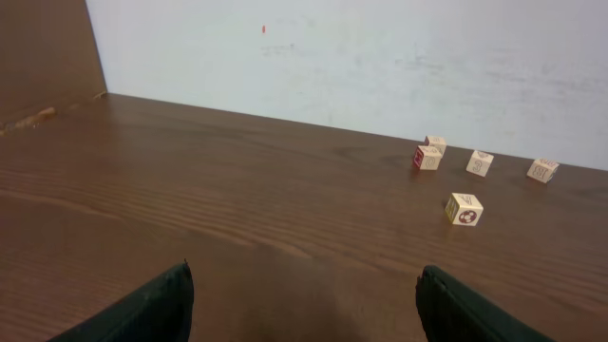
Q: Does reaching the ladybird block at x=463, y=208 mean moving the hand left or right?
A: right
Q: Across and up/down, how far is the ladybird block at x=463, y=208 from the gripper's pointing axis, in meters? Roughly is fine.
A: right 0.19, then down 0.13
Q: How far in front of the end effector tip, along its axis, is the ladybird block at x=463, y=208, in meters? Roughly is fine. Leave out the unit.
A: 0.25
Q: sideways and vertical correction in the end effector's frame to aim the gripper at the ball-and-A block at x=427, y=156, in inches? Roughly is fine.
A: right 7, then down 5
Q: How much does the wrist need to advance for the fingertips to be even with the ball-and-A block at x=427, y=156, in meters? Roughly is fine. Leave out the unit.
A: 0.38
